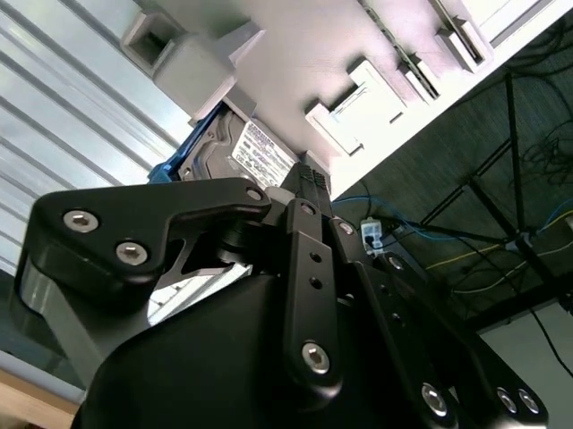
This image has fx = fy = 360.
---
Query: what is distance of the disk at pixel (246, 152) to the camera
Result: Around 9.4 inches.
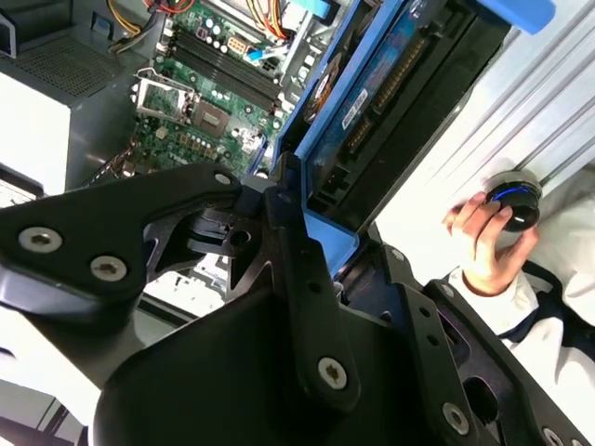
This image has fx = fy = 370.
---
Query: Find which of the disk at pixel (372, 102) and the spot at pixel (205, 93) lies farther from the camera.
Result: The spot at pixel (205, 93).
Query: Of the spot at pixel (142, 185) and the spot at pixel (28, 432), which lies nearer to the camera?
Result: The spot at pixel (142, 185).
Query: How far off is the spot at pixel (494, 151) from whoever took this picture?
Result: Around 17.8 inches.
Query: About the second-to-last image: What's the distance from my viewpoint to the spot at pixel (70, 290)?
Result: Around 2.7 inches.
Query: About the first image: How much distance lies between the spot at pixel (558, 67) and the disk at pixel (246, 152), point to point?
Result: Around 46.4 inches.
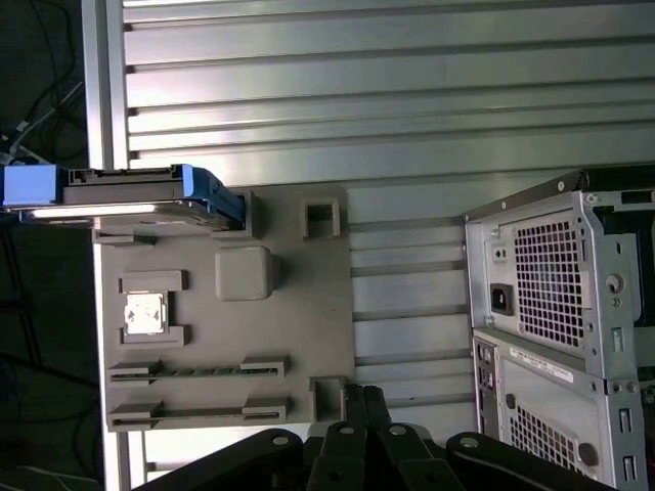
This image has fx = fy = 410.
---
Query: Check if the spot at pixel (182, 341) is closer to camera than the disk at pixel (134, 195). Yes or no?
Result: No.
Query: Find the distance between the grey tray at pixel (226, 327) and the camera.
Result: Around 14.0 inches.
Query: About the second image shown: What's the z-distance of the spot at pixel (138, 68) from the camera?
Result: Around 17.0 inches.
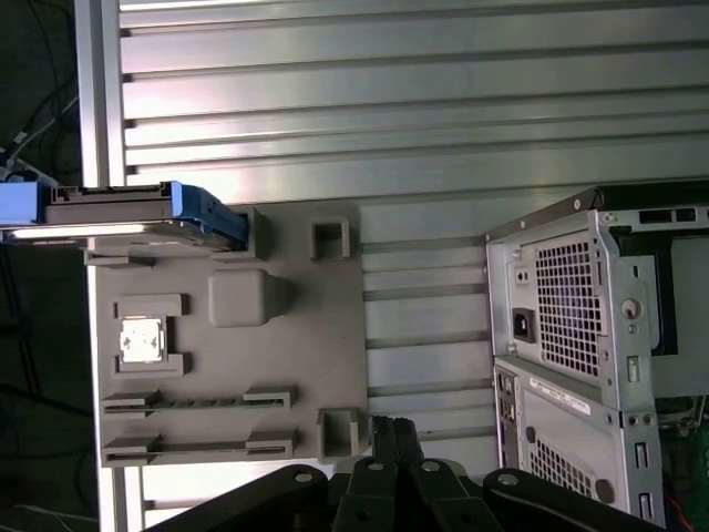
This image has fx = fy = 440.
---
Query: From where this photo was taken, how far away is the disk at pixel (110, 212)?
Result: Around 8.3 inches.
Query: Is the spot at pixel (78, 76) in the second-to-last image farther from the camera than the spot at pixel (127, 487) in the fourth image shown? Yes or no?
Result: Yes.
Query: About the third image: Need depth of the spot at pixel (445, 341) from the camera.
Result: Around 14.2 inches.
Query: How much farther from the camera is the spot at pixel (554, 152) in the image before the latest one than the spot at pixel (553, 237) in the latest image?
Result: 3.7 inches.
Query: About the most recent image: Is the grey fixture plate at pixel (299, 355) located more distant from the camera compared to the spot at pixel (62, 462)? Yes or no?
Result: No.
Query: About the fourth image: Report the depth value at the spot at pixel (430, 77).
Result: Around 14.7 inches.
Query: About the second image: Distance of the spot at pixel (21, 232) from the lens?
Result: Around 2.5 inches.
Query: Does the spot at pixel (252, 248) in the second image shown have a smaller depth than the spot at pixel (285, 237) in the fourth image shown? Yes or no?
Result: Yes.
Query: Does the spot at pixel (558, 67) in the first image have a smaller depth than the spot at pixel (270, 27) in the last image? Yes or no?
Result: No.
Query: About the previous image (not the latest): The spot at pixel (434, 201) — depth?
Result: Around 14.4 inches.
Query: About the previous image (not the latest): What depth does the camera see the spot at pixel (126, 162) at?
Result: Around 14.4 inches.
